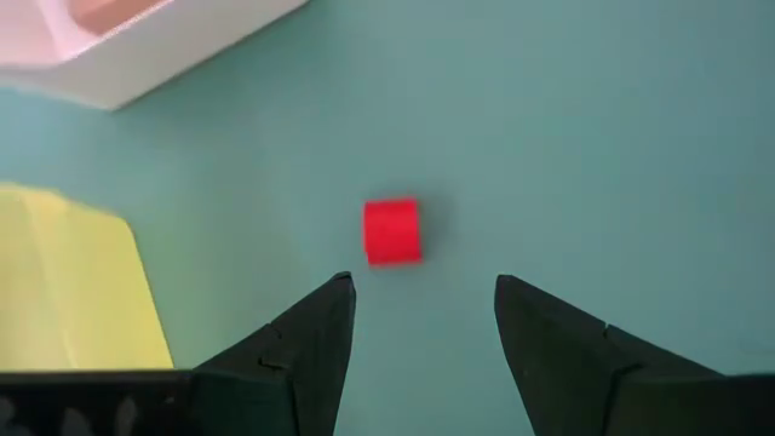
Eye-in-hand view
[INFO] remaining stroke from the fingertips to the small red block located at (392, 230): 93 millimeters
